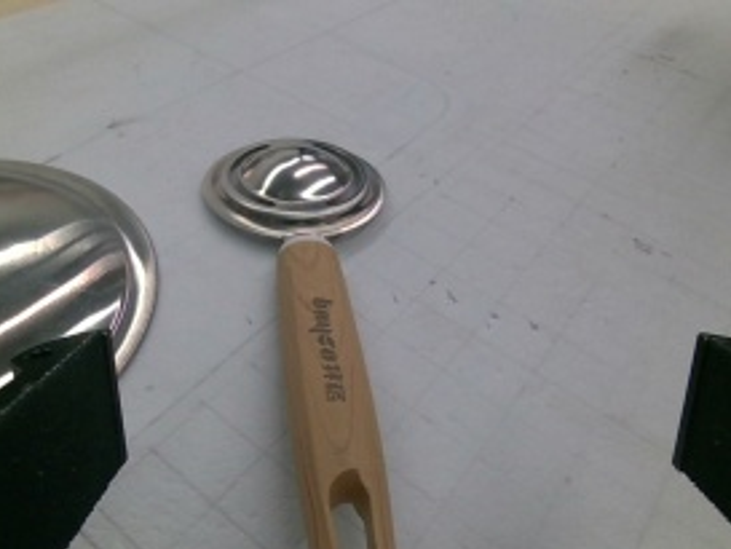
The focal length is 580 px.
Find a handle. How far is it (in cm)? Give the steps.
Location: (341, 472)
Endpoints: (294, 434), (376, 421)
Apparent size = sqrt((376 - 294)**2 + (434 - 421)**2) = 83 px
Physical size ~ 2.1 cm
Depth = focal length * physical size / apparent size = 580 * 2.1 / 83 = 14.7 cm
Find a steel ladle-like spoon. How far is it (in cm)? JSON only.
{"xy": [290, 188], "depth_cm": 23.2}
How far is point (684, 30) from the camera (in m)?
0.40
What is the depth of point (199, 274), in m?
0.21
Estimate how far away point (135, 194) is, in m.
0.23
